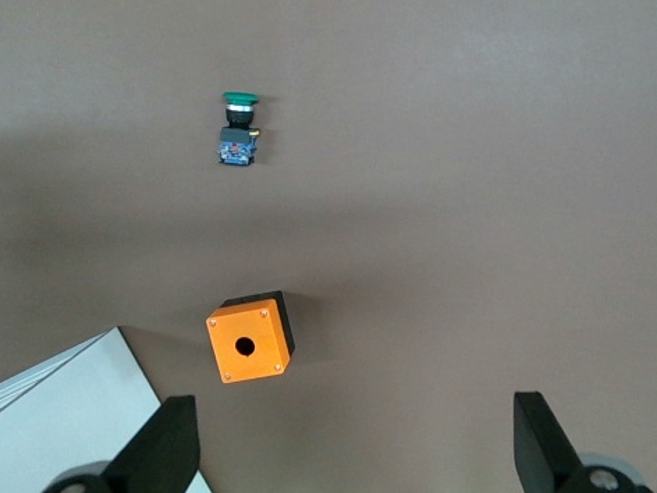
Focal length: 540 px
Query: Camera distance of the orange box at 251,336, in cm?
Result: 58.8 cm
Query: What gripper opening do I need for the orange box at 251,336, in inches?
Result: 3.4 in
